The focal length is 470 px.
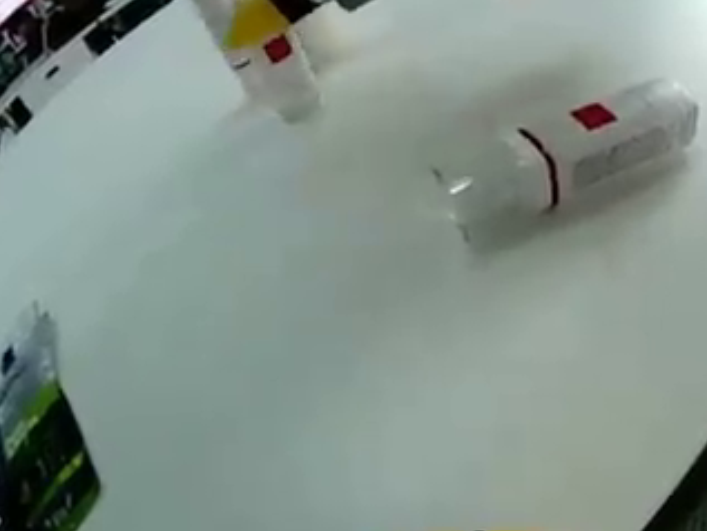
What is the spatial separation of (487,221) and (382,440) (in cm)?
9.8

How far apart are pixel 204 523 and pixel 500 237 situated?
0.163 m

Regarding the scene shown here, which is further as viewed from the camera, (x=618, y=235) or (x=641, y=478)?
(x=618, y=235)

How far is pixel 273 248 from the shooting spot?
0.745 feet

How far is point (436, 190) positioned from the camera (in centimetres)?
21.1

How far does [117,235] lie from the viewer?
0.302m

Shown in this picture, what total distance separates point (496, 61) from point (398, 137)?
0.088 metres

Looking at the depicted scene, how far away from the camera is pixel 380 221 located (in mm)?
212

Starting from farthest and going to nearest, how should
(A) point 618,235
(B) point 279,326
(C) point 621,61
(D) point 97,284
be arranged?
(D) point 97,284
(C) point 621,61
(B) point 279,326
(A) point 618,235

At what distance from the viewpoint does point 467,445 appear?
0.456 feet

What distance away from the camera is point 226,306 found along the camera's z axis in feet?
0.710

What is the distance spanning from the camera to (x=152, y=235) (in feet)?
0.922

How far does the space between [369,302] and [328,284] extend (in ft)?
0.074

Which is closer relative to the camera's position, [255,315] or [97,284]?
[255,315]

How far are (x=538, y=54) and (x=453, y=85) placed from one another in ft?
0.198

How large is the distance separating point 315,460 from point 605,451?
0.320ft

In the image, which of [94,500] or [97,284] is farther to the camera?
[97,284]

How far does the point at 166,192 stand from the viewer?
30.6 centimetres

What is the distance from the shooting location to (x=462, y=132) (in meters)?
0.232

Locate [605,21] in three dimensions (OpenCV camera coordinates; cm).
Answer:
(16.6, -18.2, 26.9)

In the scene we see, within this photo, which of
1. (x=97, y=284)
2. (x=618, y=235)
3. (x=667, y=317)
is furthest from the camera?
(x=97, y=284)

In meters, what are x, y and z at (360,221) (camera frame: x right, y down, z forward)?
(0.003, -0.020, 0.217)

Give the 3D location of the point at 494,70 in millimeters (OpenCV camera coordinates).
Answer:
(79, -121, 261)
